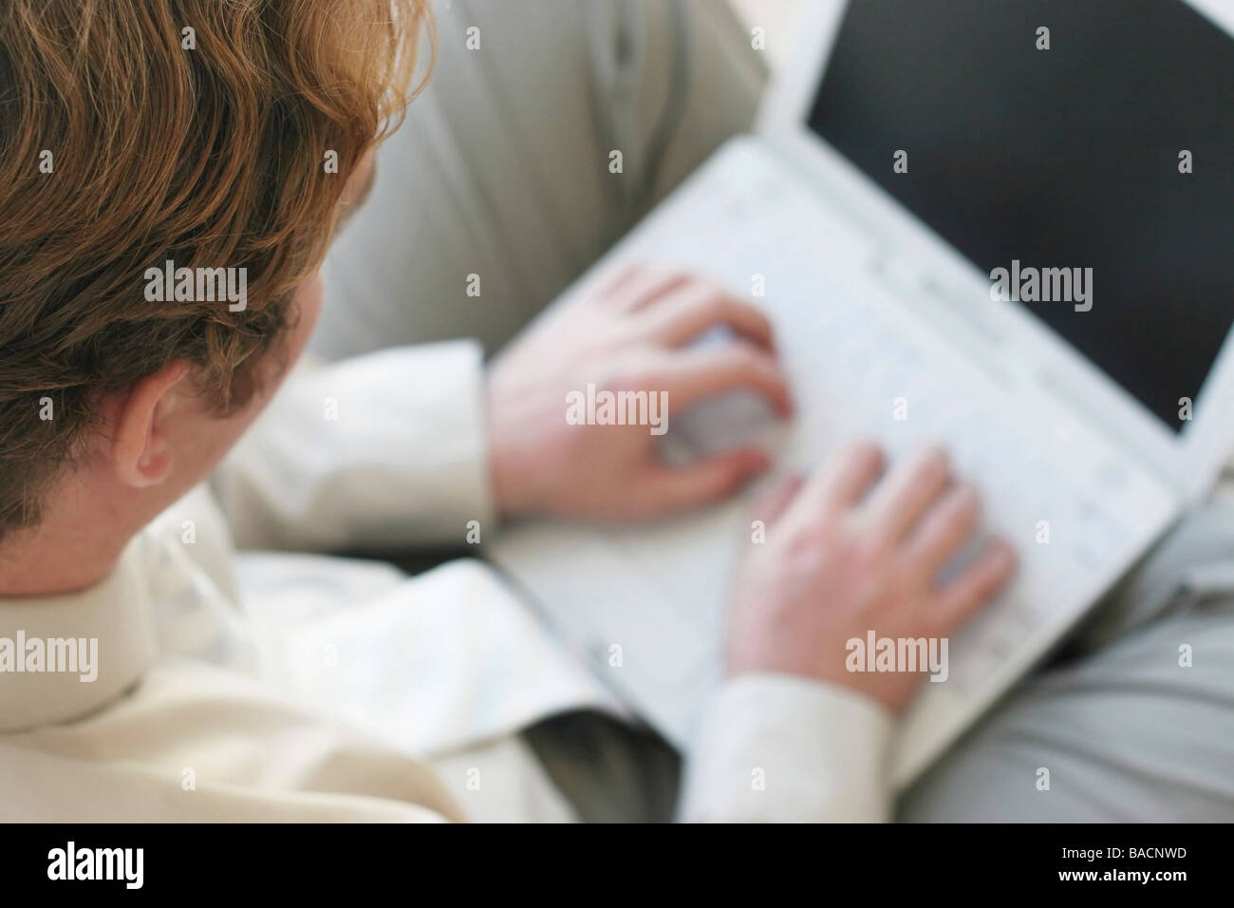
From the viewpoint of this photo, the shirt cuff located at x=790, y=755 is 75 cm away.
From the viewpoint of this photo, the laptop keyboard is 81 cm away.
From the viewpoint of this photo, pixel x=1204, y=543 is 75 cm away.
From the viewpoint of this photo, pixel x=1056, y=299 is 77 cm away.
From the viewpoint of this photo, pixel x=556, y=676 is 77 cm away.
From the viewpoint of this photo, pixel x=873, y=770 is 75 cm away.
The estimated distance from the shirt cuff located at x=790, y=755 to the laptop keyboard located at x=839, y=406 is 18 cm.
